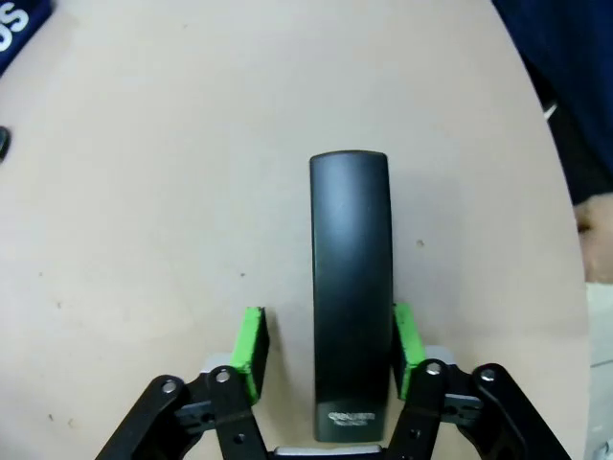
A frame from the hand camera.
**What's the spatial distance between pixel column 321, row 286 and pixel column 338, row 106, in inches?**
4.2

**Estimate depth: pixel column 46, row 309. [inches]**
6.9

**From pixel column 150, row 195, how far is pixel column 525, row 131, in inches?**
8.3

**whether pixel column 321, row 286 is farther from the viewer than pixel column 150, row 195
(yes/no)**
no

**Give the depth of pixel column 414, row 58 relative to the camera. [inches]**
6.9

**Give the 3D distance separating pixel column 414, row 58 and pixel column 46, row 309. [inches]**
10.6

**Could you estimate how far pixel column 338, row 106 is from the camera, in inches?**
6.9

